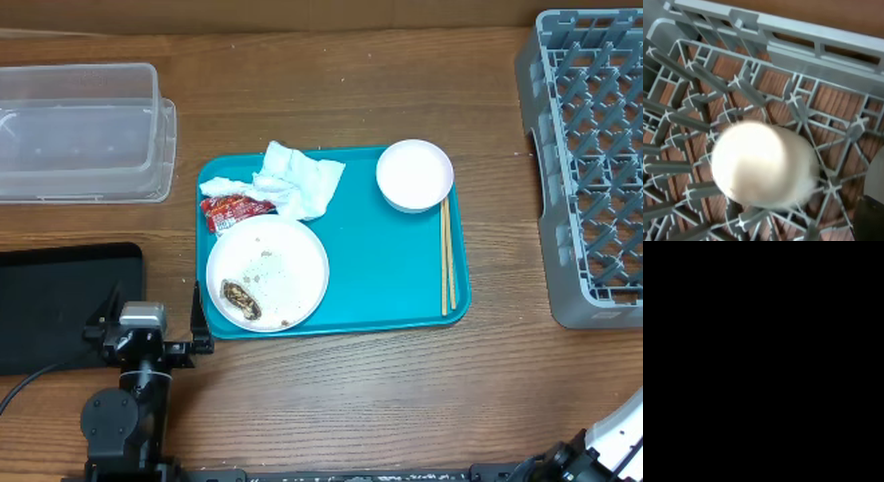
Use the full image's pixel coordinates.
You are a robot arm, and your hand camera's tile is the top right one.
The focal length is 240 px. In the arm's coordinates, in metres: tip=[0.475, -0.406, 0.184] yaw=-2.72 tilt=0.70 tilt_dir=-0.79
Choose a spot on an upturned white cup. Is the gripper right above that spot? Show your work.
Upturned white cup: at (763, 167)
Going straight down, the gripper lands at: (777, 193)
Error right in the image ~ -0.008 m
Error up in the image ~ 0.017 m
Image right, in the arm's axes = (cos(yaw), sin(yaw)) = (cos(-2.72), sin(-2.72)) = (-0.912, -0.409)
Image up, in the arm's axes = (-sin(yaw), cos(yaw)) = (0.409, -0.912)
Move = error right * image right + error up * image up = -0.008 * (-0.912, -0.409) + 0.017 * (0.409, -0.912) = (0.014, -0.012) m
Goal = tip + move = (0.475, -0.406) + (0.014, -0.012) = (0.489, -0.418) m
Distance to move = sqrt(0.014**2 + (-0.012)**2) = 0.018 m
Lined up (within 0.02 m)? 0.018 < 0.02, so yes
